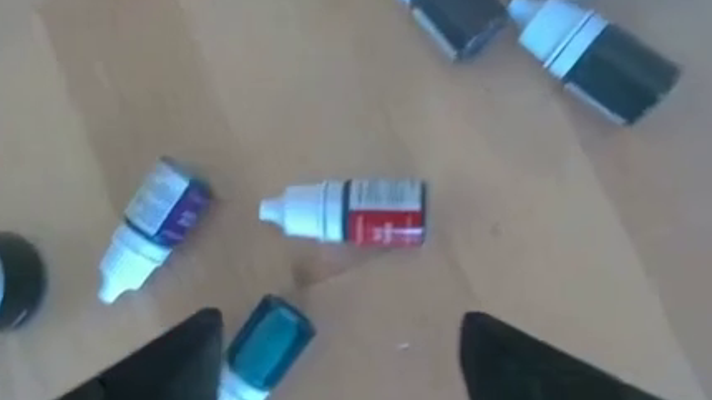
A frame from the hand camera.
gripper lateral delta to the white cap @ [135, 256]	left by 5.8 cm
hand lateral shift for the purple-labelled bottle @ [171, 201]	left by 4.7 cm
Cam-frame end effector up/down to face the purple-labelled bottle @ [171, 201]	up
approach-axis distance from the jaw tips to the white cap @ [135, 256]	5.5 cm
